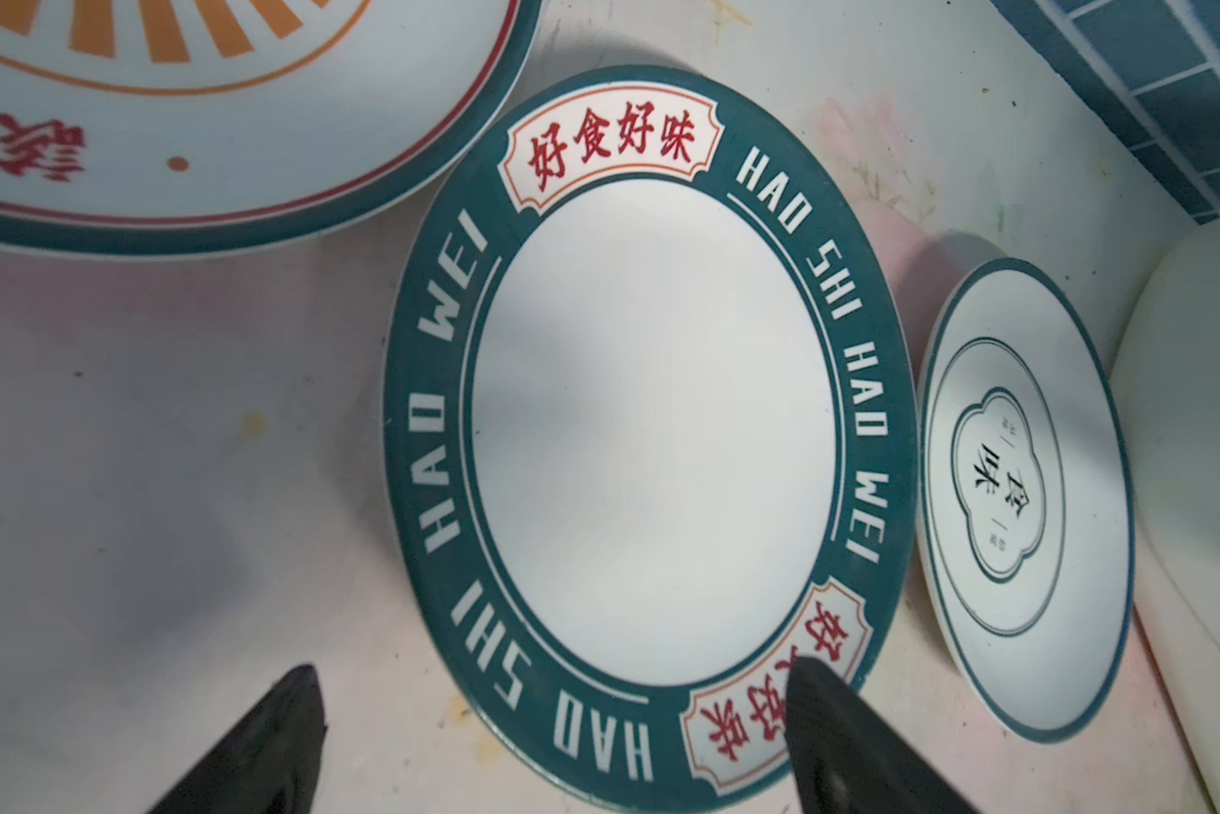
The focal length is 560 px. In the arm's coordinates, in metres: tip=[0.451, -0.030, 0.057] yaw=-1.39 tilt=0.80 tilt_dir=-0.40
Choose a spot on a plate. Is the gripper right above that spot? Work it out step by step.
Plate: pixel (649, 390)
Going straight down, the gripper lands at: (480, 615)
Offset right in the picture ~ 0.053 m
Offset up in the picture ~ 0.049 m
Picture right, in the arm's axes = (cos(yaw), sin(yaw)) = (cos(-1.39), sin(-1.39)) = (0.180, -0.984)
Picture up, in the arm's axes = (-sin(yaw), cos(yaw)) = (0.984, 0.180)
Move = offset right * picture right + offset up * picture up = 0.053 * (0.180, -0.984) + 0.049 * (0.984, 0.180) = (0.058, -0.043) m
Goal = tip + move = (0.451, -0.030) + (0.058, -0.043) = (0.509, -0.073) m
Distance to move = sqrt(0.058**2 + (-0.043)**2) = 0.072 m
Lined up (within 0.02 m)? 0.072 >= 0.02, so no
